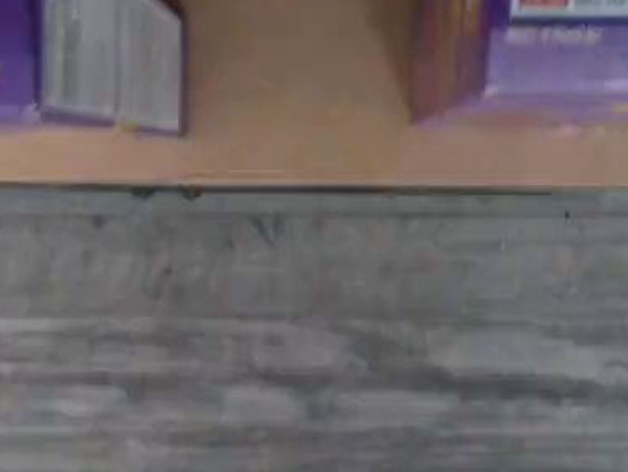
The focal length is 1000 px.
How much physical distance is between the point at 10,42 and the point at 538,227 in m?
0.320

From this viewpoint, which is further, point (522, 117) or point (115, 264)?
point (115, 264)

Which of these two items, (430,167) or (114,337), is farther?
(114,337)

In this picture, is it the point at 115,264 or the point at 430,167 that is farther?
the point at 115,264

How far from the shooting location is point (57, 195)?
18.79 inches

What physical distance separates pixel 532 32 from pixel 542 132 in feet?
0.684

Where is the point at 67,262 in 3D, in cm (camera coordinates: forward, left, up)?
(47.9, 11.7, -1.3)

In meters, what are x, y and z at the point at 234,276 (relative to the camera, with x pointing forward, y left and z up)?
(0.478, 0.038, -0.019)

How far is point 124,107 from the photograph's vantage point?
28.4 cm

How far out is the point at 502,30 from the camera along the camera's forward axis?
0.650ft

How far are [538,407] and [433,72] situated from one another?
0.739 ft

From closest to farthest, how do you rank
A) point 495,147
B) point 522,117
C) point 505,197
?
point 522,117 → point 495,147 → point 505,197

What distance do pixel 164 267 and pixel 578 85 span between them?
30.8 centimetres

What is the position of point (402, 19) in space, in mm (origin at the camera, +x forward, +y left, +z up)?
(400, -35, 87)

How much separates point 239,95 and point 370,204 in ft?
0.329

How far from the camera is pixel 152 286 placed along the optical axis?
479 millimetres

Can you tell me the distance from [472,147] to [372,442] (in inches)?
6.27

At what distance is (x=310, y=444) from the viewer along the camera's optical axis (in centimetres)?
48.2

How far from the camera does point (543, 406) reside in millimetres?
478

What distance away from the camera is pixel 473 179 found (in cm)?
40.4

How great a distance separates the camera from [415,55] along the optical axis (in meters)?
0.380

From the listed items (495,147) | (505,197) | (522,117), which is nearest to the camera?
(522,117)

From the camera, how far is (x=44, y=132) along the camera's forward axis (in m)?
0.404
